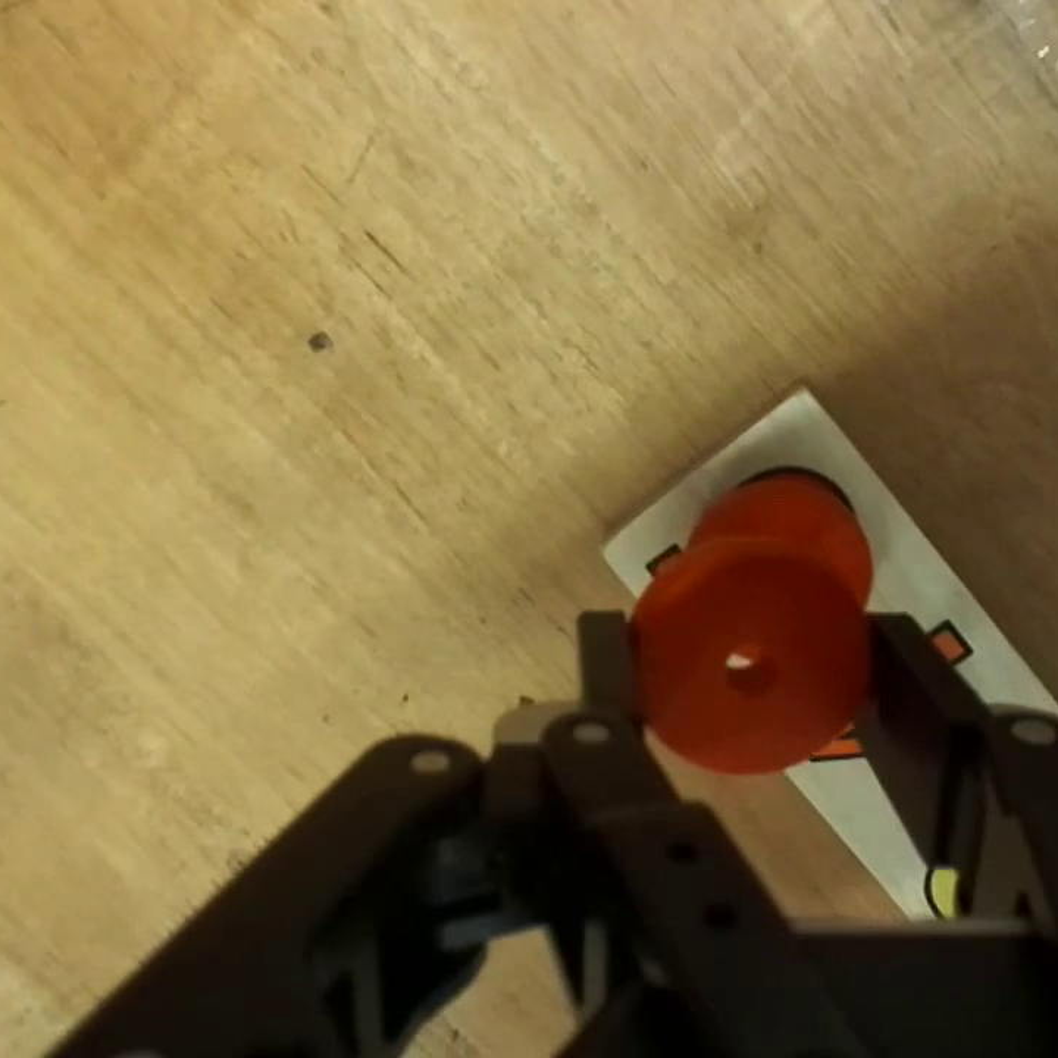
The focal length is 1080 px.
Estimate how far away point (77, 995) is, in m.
0.282
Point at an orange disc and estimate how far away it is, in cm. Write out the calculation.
Position in the image: (741, 597)
Edge pixels: (631, 622), (867, 622)
Span in the image = 867 − 631 = 236 px
Real span ≈ 3.5 cm
Distance from the camera = focal length × real span / span in the image = 1080 × 3.5 / 236 = 16.0 cm
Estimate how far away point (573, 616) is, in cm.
24.1
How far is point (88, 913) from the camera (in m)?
0.275
